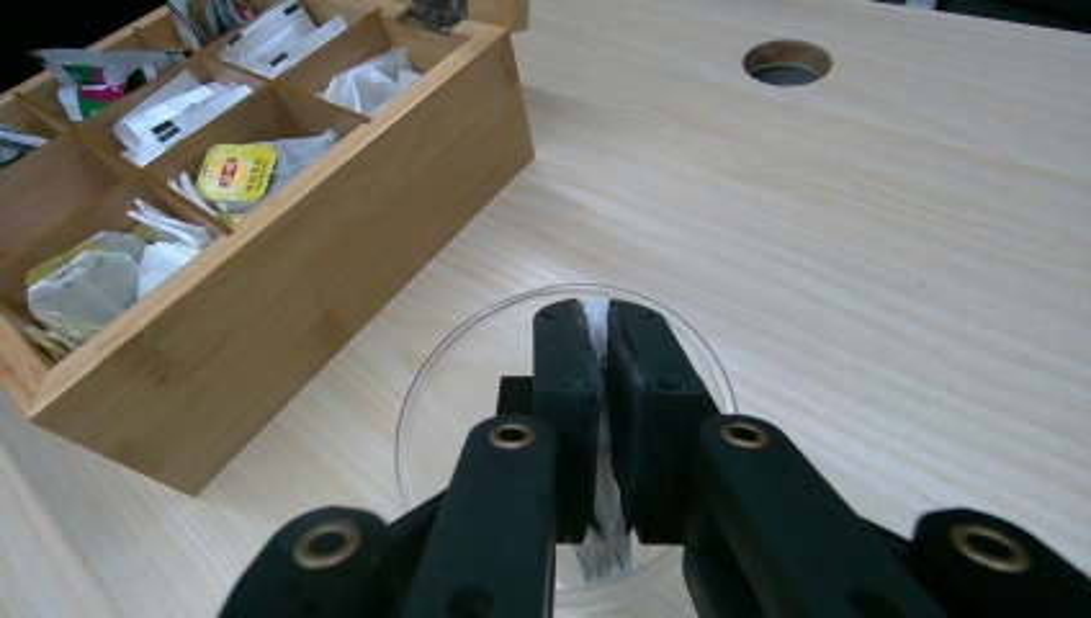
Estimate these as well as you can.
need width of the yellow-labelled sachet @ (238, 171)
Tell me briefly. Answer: About 3.1 cm, judging by the image.
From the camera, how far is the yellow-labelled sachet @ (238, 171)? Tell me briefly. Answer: Looks like 24.1 cm.
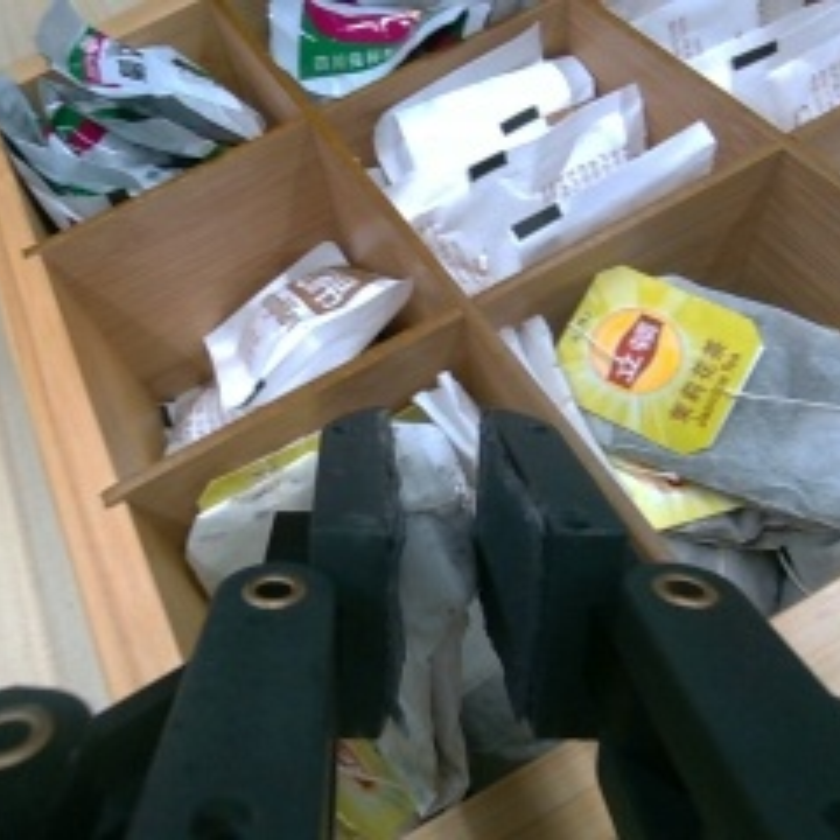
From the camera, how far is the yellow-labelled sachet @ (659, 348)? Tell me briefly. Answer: Looks like 13.7 cm.
